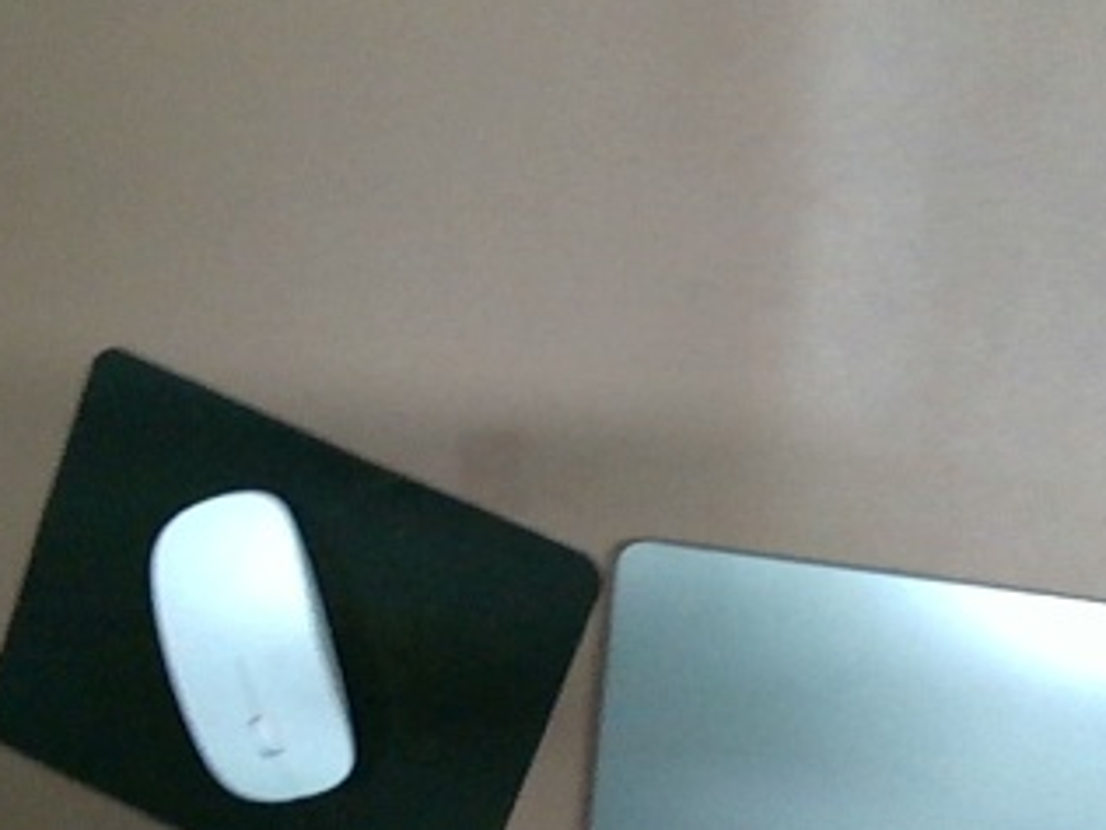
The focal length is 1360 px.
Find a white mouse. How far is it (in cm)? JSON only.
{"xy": [246, 649], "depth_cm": 47.4}
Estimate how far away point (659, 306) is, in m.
0.459
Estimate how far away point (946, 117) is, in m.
0.436
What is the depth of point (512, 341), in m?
0.469
